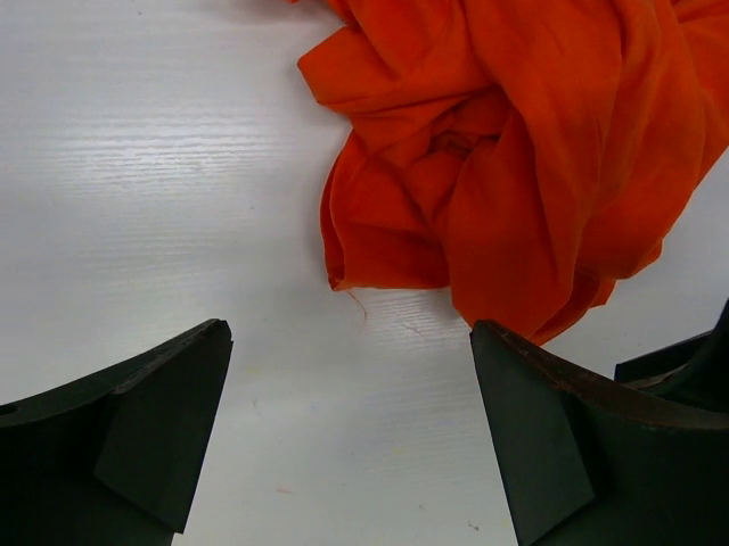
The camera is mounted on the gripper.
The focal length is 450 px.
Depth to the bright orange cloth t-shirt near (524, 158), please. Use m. The camera is 0.187 meters from the bright orange cloth t-shirt near (524, 158).
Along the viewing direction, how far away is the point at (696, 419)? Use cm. Approximately 6.7 centimeters.
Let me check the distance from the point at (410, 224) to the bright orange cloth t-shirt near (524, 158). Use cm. roughly 7.2 centimeters
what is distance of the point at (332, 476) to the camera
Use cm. It's roughly 28.6 centimeters from the lens.
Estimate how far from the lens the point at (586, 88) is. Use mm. Depth: 169 millimeters.
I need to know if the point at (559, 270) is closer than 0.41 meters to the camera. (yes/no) yes
